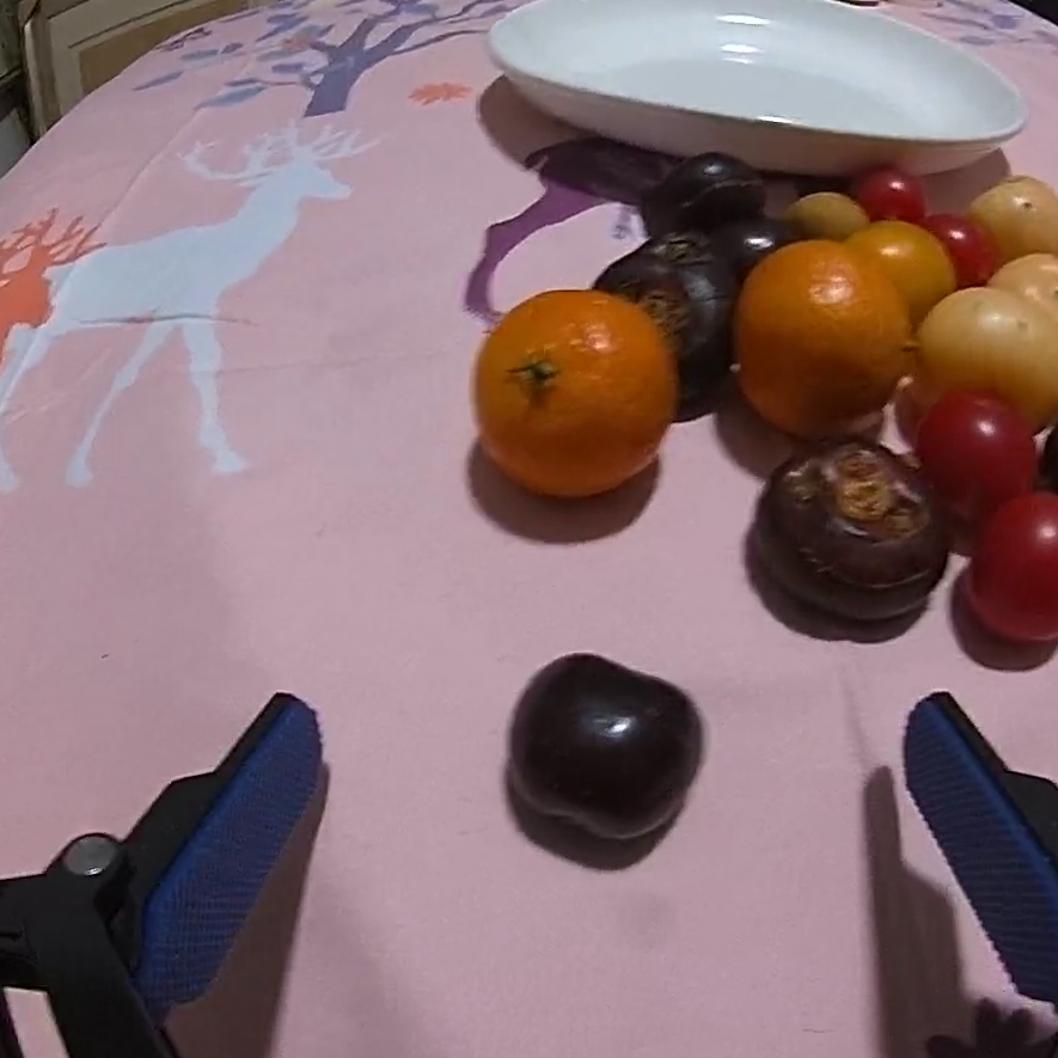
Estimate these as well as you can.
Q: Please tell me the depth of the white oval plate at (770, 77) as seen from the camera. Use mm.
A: 332 millimeters
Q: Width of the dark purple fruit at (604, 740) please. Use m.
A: 0.030 meters
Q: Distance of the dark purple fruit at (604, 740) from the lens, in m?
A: 0.107 meters
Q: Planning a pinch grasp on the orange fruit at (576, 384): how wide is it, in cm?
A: 4.2 centimeters
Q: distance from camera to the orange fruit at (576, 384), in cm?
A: 14.3 centimeters
